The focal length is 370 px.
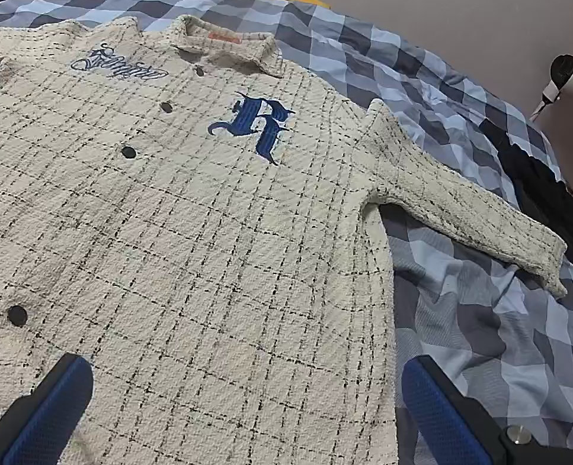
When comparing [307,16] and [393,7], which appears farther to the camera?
[393,7]

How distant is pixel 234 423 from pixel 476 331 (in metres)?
0.249

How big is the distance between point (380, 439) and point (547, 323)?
0.314 m

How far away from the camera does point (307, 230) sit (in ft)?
1.023

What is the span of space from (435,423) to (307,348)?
16.1cm

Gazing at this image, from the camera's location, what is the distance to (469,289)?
1.128 ft

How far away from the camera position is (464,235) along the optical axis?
0.389 meters

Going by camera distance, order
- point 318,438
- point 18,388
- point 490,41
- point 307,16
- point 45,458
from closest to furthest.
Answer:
point 45,458
point 18,388
point 318,438
point 307,16
point 490,41

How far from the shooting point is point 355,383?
23.9 cm

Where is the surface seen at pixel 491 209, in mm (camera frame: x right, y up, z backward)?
(289, 35, -451)

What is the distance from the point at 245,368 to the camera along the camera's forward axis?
8.83 inches

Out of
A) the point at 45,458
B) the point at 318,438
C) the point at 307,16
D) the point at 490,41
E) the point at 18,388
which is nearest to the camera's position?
the point at 45,458

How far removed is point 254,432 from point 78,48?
1.706ft

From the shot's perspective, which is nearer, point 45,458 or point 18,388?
point 45,458

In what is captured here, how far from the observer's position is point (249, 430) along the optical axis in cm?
19.9

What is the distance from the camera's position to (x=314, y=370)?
0.781ft

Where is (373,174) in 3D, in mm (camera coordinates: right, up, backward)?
(95, 64, -386)

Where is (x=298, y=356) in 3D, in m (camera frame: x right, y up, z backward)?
(0.010, -0.086, -0.241)

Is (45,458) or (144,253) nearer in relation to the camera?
(45,458)

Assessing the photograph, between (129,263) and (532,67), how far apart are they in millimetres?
2375

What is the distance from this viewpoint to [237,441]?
193 millimetres

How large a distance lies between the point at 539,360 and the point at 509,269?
124 millimetres

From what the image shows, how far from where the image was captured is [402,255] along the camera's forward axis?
336 mm
